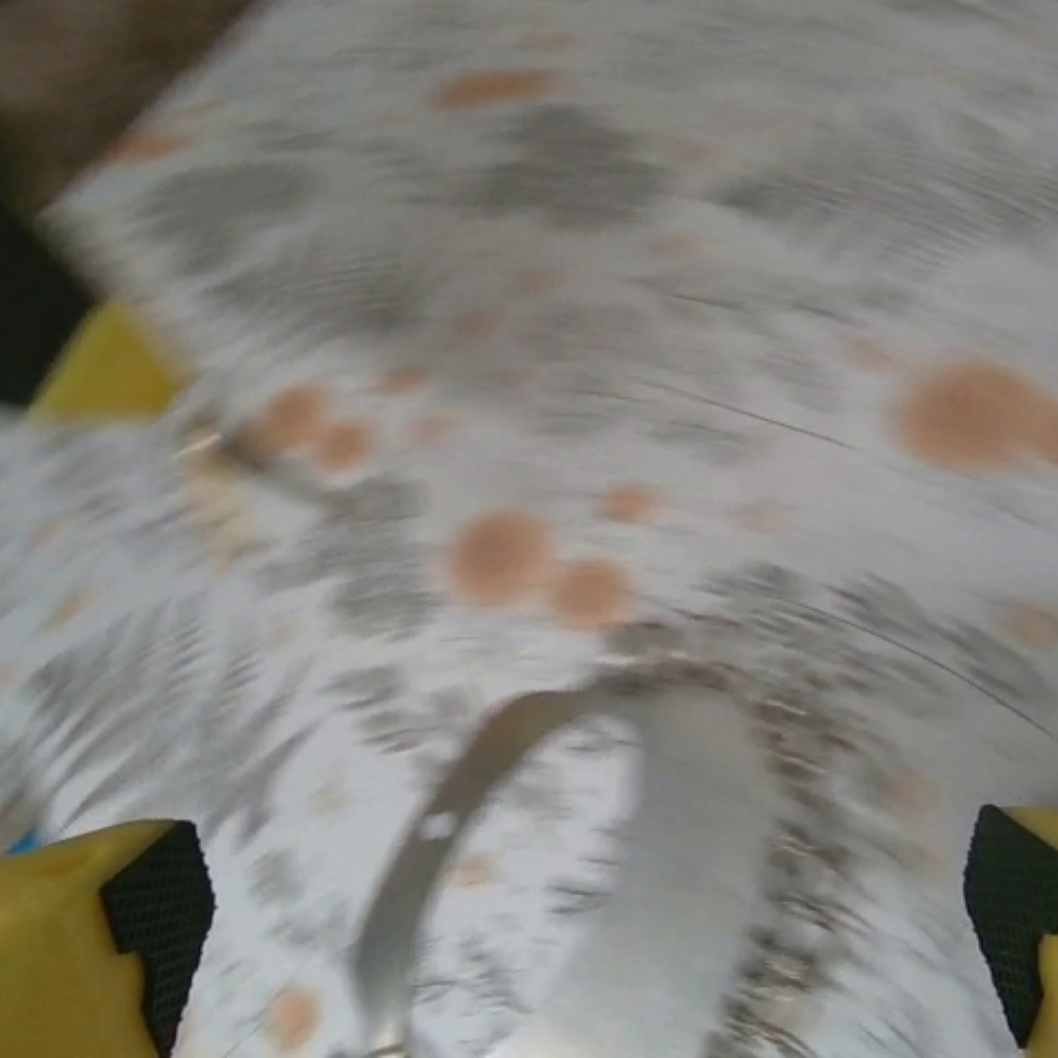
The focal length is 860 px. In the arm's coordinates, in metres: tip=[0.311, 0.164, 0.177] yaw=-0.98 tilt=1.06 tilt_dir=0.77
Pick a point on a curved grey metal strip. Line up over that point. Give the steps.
Curved grey metal strip: at (642, 986)
Spot straight below the gripper: (780, 997)
Error right in the picture ≈ -0.038 m
Error up in the picture ≈ 0.005 m
Picture right, in the arm's axes = (cos(yaw), sin(yaw)) = (cos(-0.98), sin(-0.98)) = (0.557, -0.830)
Picture up, in the arm's axes = (-sin(yaw), cos(yaw)) = (0.830, 0.557)
Move = error right × picture right + error up × picture up = -0.038 × (0.557, -0.830) + 0.005 × (0.830, 0.557) = (-0.017, 0.034) m
New position = tip + move = (0.311, 0.164) + (-0.017, 0.034) = (0.294, 0.198) m
Length of the move = √((-0.017)² + 0.034²) = 0.038 m
Lined up already (within 0.02 m)? 0.038 ≥ 0.02, so no
